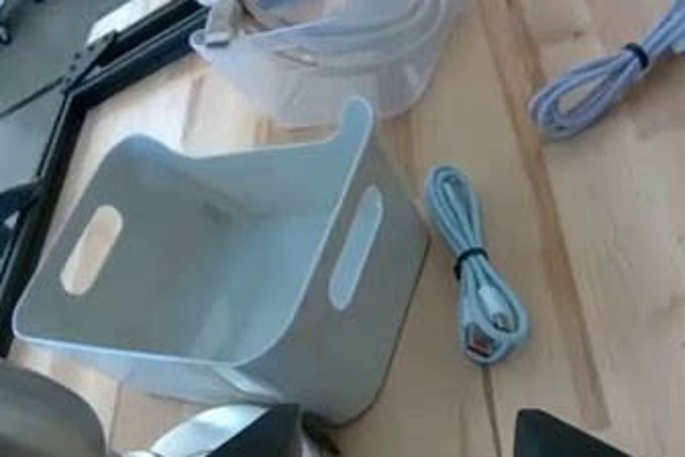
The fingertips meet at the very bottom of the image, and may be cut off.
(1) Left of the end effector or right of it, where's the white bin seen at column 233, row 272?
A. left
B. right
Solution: A. left
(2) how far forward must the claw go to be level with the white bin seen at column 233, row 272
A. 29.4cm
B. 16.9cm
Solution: A. 29.4cm
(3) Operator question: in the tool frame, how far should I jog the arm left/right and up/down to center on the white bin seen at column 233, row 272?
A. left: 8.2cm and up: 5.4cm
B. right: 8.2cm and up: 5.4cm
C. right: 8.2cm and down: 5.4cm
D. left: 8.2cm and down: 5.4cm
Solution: D. left: 8.2cm and down: 5.4cm
